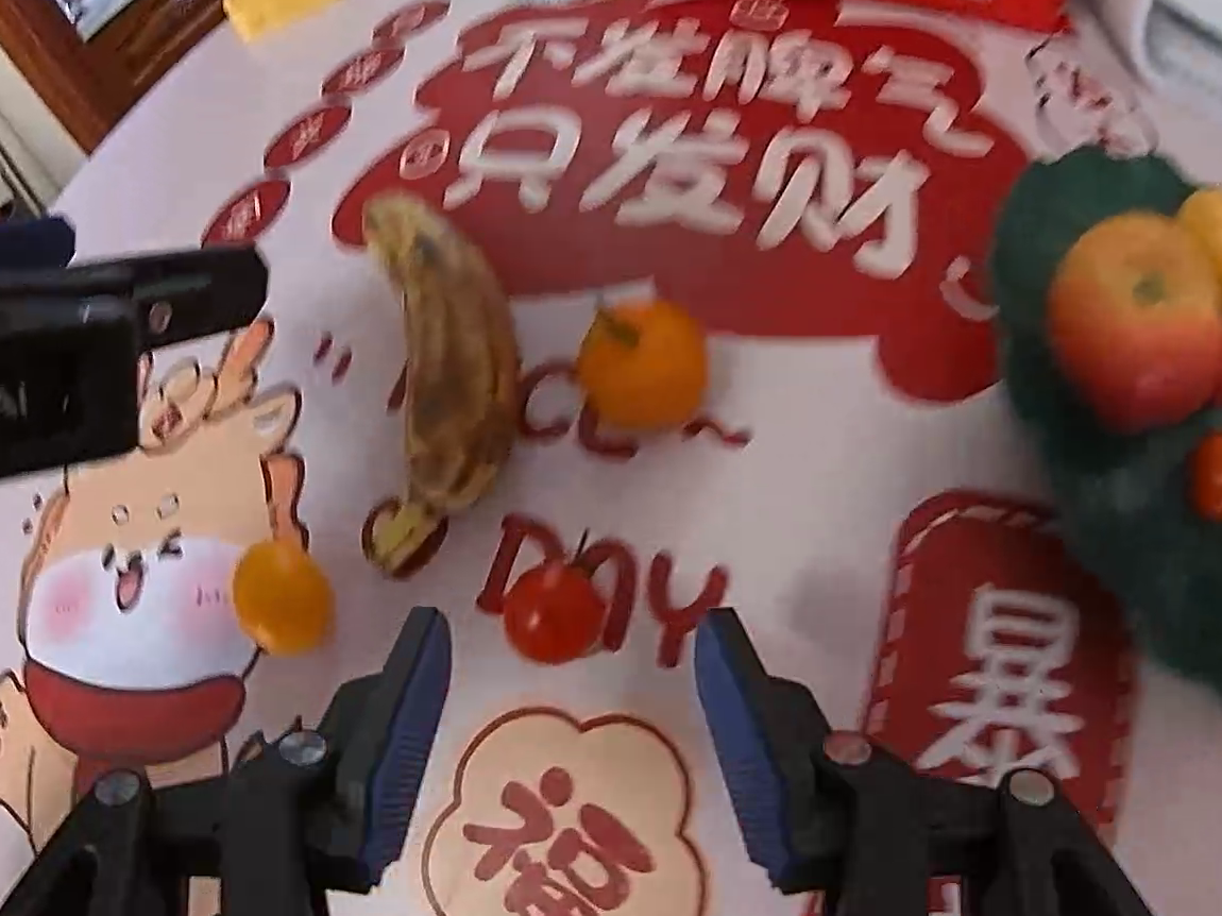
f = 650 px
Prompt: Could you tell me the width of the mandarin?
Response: 1.5 inches.

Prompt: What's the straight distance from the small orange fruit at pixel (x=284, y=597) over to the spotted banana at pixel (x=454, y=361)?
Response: 3.4 inches.

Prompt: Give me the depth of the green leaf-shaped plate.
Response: 7.4 inches.

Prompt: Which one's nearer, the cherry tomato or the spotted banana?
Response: The cherry tomato.

